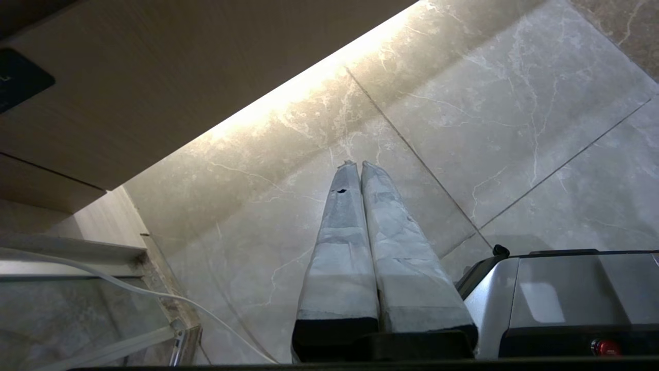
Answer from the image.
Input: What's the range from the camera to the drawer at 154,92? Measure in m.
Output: It's 0.42 metres away.
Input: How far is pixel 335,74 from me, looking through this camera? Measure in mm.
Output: 727 millimetres.
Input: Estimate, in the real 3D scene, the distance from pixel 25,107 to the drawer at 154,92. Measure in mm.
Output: It comes to 131 millimetres.
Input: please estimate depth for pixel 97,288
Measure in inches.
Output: Looks like 17 inches.
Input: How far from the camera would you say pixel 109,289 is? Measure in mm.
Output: It's 460 millimetres away.
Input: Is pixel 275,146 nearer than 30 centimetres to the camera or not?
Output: No
